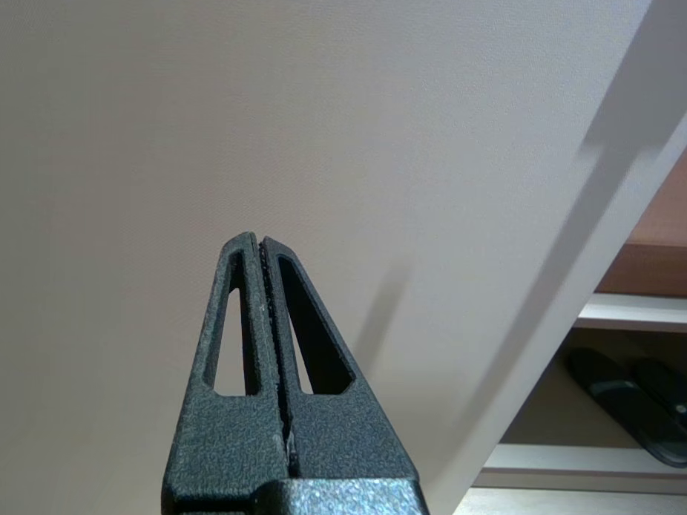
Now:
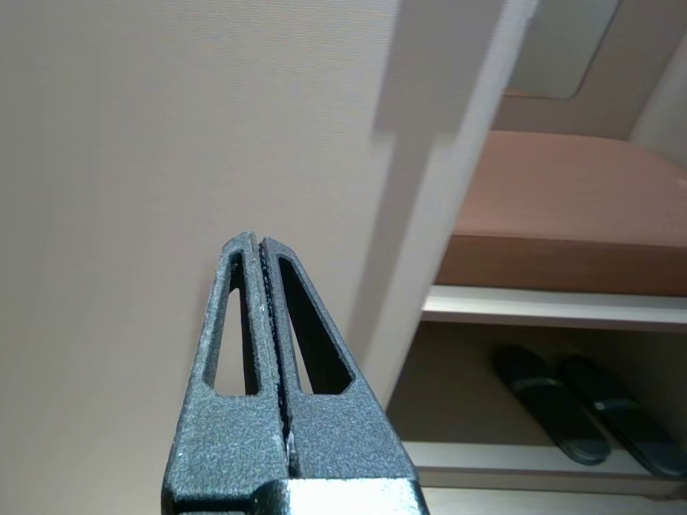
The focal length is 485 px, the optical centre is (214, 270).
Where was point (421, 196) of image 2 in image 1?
[610, 205]
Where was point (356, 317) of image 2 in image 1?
[516, 325]
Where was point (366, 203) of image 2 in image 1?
[557, 212]
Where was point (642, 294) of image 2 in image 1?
out of view
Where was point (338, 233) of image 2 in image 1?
[522, 240]
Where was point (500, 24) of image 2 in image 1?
out of view
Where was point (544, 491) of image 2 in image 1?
[630, 493]
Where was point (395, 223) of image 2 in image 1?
[578, 231]
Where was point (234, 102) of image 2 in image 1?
[460, 112]
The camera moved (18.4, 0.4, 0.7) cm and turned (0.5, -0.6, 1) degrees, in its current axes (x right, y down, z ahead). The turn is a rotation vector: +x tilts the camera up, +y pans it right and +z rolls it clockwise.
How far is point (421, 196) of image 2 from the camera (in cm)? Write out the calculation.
Match in image 1: (610, 205)
Lens distortion: small
Corrected for the turn = (610, 205) rotated by (-0.5, 0.6, -1) degrees = (617, 202)
Shift in x = 617 − 421 = 196 px
Pixels from centre = 617 − 214 = 403 px
Depth = (focal length × move right − pixels from centre × move ahead) / shift = (485 × 18.4 − 403 × 0.7) / 196 = (8924 − 282.1) / 196 = 8641.9 / 196 = 44.1 cm
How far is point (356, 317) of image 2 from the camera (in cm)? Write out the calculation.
Match in image 1: (516, 325)
Lens distortion: small
Corrected for the turn = (516, 325) rotated by (-0.5, 0.6, -1) degrees = (524, 324)
Shift in x = 524 − 356 = 168 px
Pixels from centre = 524 − 214 = 310 px
Depth = (focal length × move right − pixels from centre × move ahead) / shift = (485 × 18.4 − 310 × 0.7) / 168 = (8924 − 217) / 168 = 8707 / 168 = 51.8 cm
